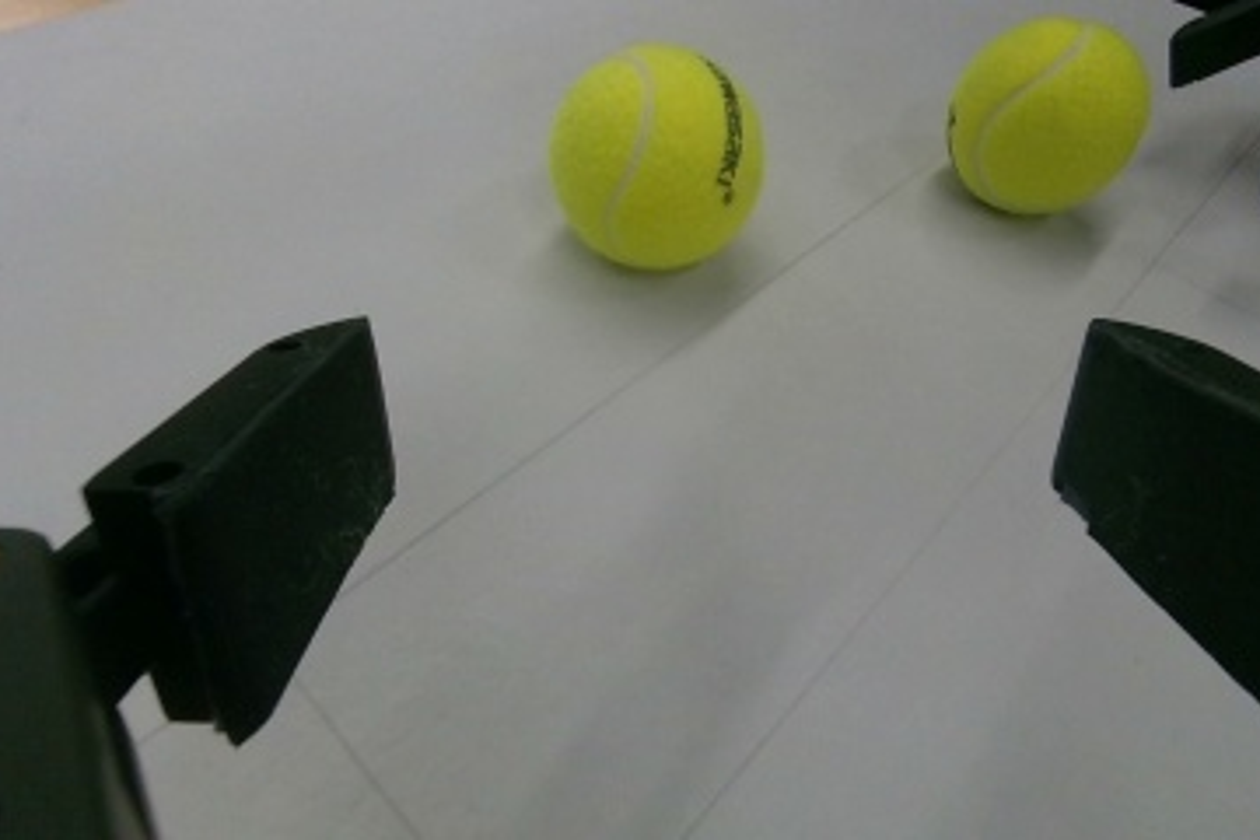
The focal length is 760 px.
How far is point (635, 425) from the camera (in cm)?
21.6
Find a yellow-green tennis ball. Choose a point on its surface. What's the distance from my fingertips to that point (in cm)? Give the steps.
Where the fingertips would meet: pixel (708, 387), depth ≈ 10.8 cm
Yellow-green tennis ball: pixel (656, 131), depth ≈ 20.9 cm
Ahead = object depth - fingertip depth = 20.9 - 10.8 = 10.1 cm
Right of the fingertips ≈ -1.0 cm
Down from the fingertips ≈ -7.5 cm
Straight-line distance = √(ahead² + right² + down²) = √(10.1² + (-1.0)² + (-7.5)²) = 12.6 cm
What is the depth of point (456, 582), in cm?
18.2
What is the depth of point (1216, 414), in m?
0.07
